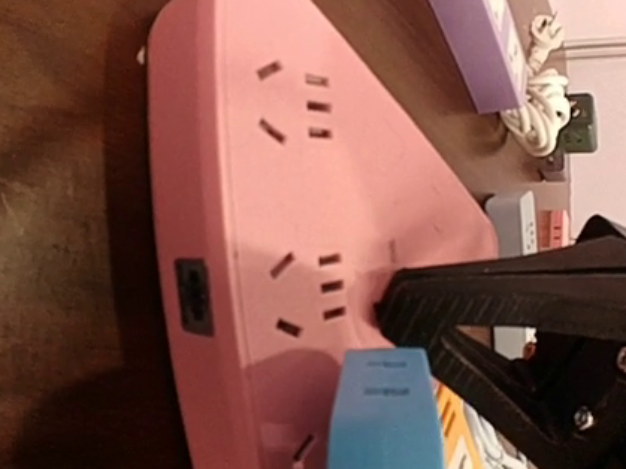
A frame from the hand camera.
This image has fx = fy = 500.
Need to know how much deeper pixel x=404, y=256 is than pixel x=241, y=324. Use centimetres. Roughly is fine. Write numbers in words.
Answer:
four centimetres
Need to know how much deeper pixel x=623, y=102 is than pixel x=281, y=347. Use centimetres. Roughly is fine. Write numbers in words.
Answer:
sixty-three centimetres
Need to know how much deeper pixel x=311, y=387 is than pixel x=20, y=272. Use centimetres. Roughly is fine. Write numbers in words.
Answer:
two centimetres
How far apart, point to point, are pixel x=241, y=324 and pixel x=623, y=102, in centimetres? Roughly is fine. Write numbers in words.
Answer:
eighty-eight centimetres
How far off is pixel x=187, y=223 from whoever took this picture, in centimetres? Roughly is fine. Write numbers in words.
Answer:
ten centimetres
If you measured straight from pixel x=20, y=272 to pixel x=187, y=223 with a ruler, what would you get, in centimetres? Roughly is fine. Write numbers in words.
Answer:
four centimetres
